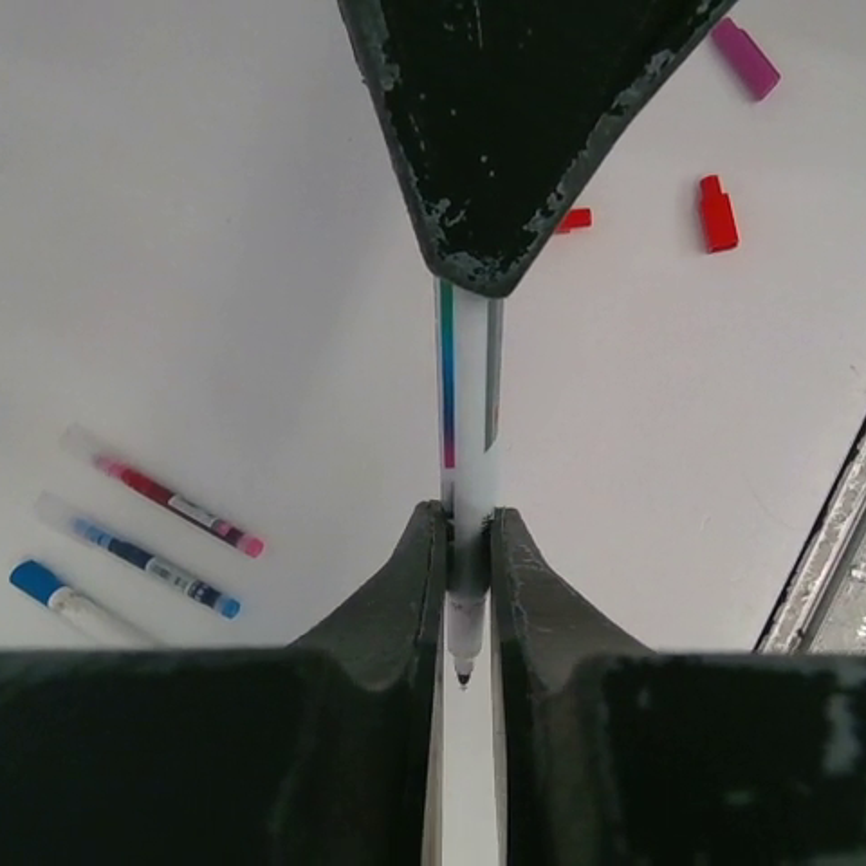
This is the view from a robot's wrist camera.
Q: Is the statement 'the blue-capped pen seen at x=65, y=598 is to the left of the gripper, as the camera sees it' false or true?
A) false
B) true
A: B
Q: Suppose the picture is shown in a mirror. Does the blue-ended pen seen at x=147, y=561 then appear on the right?
A) yes
B) no
A: A
Q: Which side edge of the image, left or right, would the blue-ended pen seen at x=147, y=561 reach first if pushed sideways along the shortest route out?
A) right
B) left
A: B
